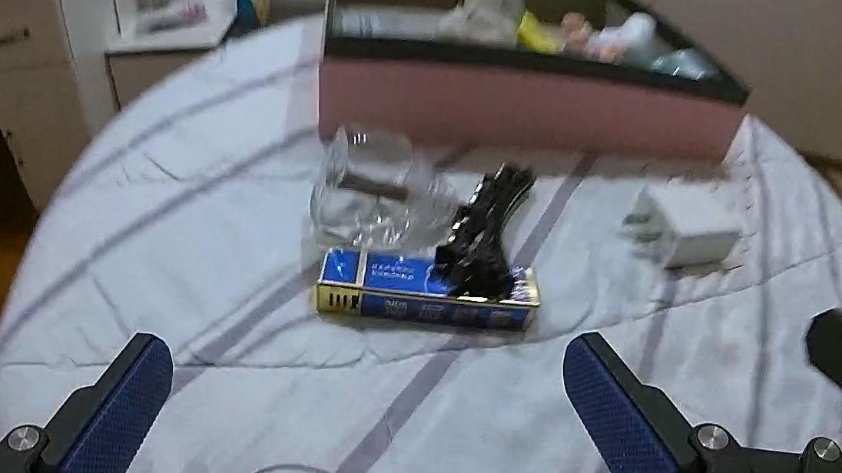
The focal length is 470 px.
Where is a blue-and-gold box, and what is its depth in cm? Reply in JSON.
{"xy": [381, 285], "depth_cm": 15.7}
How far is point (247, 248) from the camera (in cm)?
18.1
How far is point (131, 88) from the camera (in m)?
1.049
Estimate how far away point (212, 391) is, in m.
0.133
